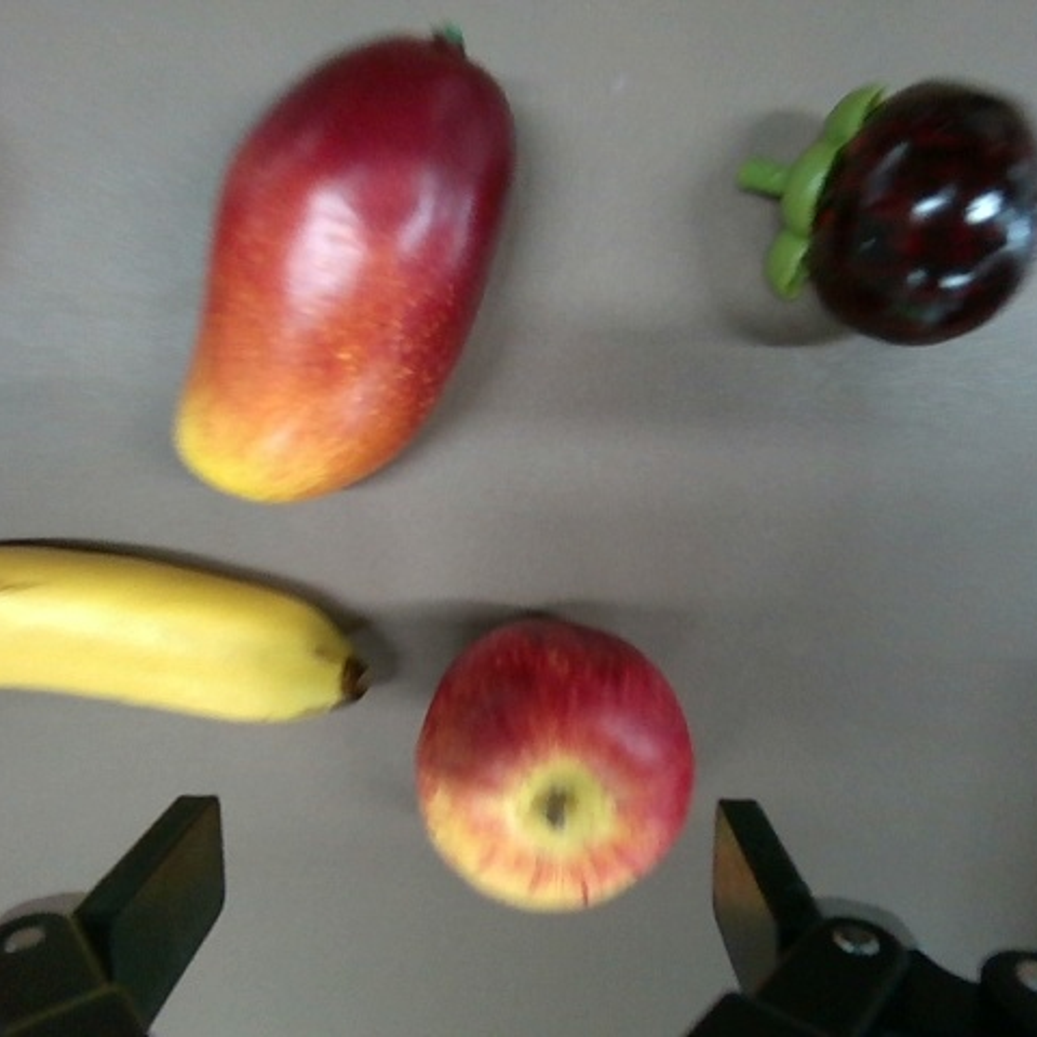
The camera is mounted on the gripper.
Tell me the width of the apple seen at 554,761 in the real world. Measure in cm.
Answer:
Maybe 7.2 cm.
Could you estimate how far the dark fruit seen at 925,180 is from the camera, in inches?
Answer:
Estimated at 7.5 in.
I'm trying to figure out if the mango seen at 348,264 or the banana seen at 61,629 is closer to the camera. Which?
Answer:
It's the mango.
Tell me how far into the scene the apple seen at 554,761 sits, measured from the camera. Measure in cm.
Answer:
Around 20.4 cm.
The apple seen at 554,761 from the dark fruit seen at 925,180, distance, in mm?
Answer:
That's roughly 161 mm.
